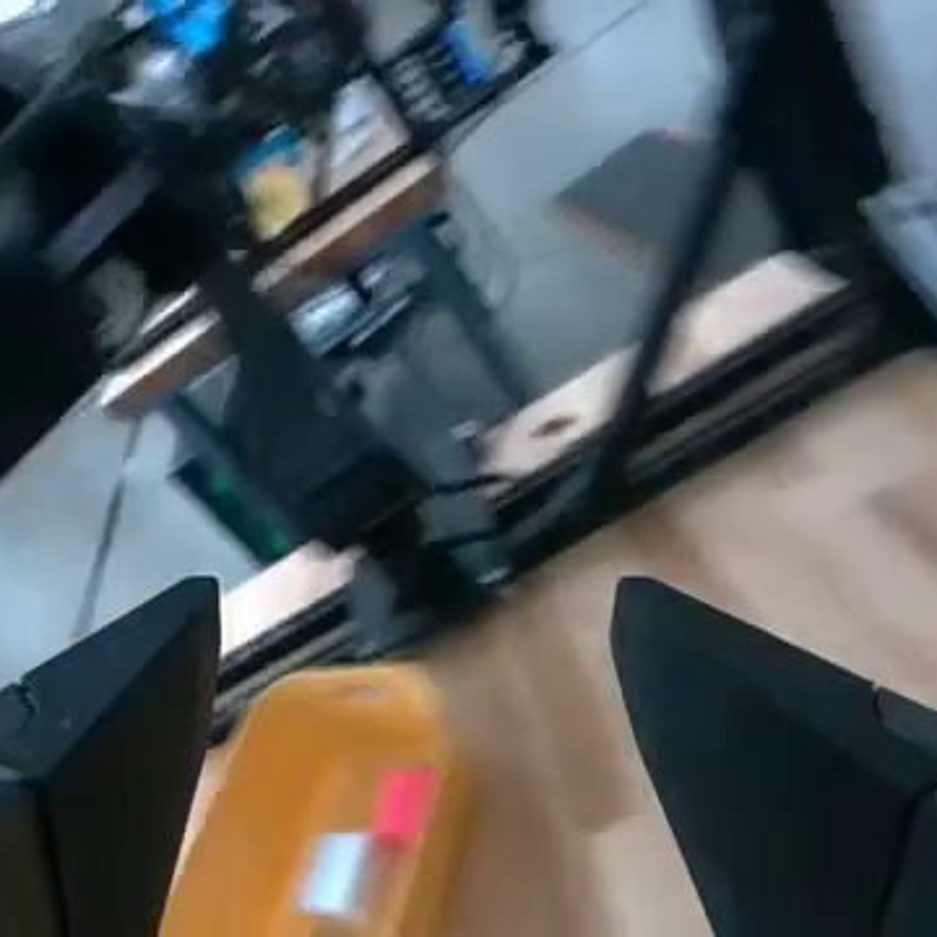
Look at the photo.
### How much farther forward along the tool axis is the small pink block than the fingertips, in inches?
12.2

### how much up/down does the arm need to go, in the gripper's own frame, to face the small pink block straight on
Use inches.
down 11.6

